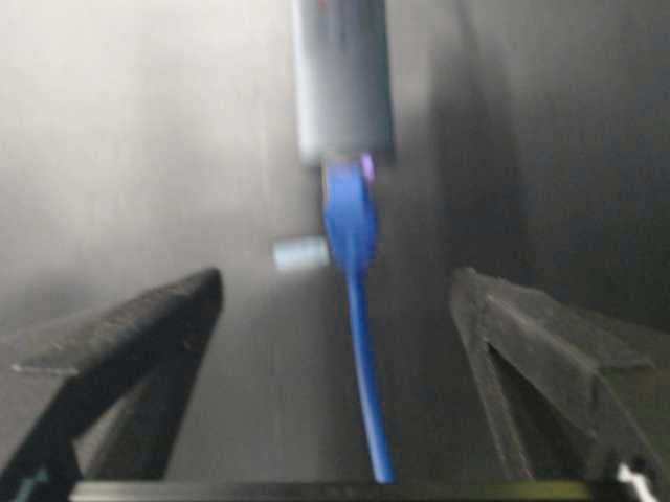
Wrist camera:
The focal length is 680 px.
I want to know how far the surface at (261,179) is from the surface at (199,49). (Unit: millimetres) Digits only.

59

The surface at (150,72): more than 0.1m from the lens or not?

yes

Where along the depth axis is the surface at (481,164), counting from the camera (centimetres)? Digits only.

23.0

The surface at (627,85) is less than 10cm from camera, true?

no

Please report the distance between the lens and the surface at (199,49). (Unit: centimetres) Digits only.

25.6

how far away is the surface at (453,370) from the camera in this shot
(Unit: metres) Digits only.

0.218

